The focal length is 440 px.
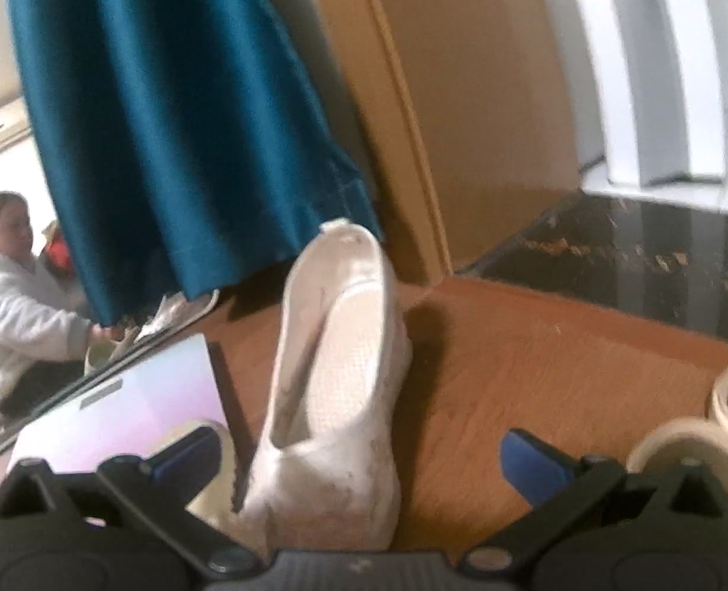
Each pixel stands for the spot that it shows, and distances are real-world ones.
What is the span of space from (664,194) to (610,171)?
0.096 m

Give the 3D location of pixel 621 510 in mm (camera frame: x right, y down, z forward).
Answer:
(59, 47, 77)

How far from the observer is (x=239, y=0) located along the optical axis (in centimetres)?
32.3

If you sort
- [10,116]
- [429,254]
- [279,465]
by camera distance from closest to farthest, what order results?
[279,465] < [429,254] < [10,116]

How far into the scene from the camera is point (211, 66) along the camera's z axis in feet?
1.234

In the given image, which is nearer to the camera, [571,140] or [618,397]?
[618,397]

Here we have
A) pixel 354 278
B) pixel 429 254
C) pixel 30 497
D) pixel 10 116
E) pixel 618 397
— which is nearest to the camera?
pixel 30 497

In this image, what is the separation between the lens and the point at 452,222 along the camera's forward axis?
397 mm

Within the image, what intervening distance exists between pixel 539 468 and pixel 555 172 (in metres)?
0.476

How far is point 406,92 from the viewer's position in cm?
33.9

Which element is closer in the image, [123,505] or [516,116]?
[123,505]

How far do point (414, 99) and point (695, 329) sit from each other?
287mm

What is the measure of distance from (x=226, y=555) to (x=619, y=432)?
21.9cm

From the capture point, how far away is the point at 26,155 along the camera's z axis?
234.6 centimetres

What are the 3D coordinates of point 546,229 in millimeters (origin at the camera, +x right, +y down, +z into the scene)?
(204, -76, 457)

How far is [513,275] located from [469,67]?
206mm

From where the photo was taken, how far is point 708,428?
15.7 cm

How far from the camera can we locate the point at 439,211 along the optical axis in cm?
38.4

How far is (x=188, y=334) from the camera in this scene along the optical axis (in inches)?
19.25

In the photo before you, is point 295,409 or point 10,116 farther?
point 10,116

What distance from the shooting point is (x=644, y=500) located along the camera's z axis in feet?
0.246

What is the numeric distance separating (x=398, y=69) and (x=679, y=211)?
14.45 inches

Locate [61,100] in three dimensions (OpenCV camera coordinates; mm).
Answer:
(-311, -210, 340)
